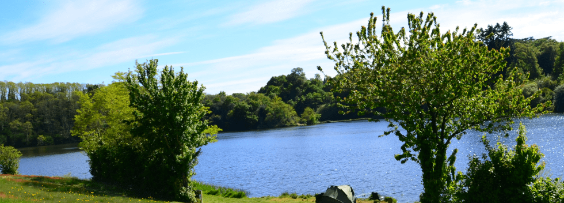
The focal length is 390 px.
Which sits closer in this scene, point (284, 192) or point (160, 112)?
point (160, 112)

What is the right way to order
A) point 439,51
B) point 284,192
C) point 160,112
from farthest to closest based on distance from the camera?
1. point 284,192
2. point 160,112
3. point 439,51

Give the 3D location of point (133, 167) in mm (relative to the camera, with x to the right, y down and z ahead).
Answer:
(-11557, 5154, 30911)

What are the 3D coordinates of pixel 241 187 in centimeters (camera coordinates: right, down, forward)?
(-431, 915, 4197)

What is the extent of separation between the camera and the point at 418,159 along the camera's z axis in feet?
50.4

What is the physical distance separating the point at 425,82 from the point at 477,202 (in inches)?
185

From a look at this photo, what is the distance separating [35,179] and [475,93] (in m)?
31.2

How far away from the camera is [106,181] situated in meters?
33.2

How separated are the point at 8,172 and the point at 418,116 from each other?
45551 millimetres

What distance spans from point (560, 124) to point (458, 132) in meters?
71.5

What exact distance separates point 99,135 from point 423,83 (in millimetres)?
36791

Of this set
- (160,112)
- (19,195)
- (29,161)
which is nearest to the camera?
(19,195)

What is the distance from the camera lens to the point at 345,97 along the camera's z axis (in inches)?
625

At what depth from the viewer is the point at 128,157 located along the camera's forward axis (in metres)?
31.3

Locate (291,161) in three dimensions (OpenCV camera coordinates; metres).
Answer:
(1.42, 8.69, 56.43)

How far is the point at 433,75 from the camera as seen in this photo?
1442 cm

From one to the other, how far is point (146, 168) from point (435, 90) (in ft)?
73.6

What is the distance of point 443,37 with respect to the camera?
15.0m

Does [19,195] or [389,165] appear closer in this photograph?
[19,195]

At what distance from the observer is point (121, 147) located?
32.6 meters

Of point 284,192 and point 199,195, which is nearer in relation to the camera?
point 199,195

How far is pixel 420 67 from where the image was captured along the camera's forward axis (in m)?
14.4

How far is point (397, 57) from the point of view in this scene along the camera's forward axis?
15226 mm
